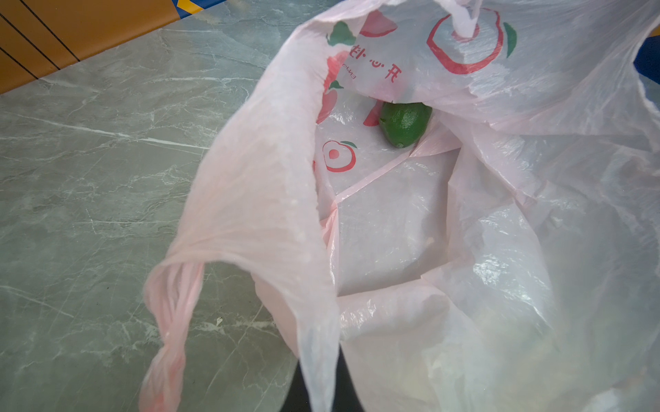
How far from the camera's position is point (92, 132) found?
349 millimetres

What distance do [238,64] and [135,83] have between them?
173mm

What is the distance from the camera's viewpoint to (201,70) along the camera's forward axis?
1.302ft

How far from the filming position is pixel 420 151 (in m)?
0.308

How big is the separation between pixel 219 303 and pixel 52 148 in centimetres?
34.6

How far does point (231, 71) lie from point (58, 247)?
1.078 feet

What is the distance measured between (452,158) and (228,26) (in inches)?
18.08

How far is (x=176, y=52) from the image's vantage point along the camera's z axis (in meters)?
0.418

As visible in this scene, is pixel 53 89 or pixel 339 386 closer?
pixel 339 386

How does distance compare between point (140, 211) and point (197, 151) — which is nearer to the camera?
point (140, 211)

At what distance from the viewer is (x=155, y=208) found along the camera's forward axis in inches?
11.69

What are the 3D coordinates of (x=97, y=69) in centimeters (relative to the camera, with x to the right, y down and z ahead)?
(-39.2, -21.6, 40.3)

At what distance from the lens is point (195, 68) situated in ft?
1.310

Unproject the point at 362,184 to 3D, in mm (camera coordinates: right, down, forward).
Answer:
(52, -21, 300)

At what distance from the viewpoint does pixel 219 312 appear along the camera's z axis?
24.7cm

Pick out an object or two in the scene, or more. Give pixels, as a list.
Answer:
- loop handle (171, 321)

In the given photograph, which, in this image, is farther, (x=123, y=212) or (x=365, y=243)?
(x=123, y=212)

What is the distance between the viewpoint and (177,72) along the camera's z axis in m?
0.396
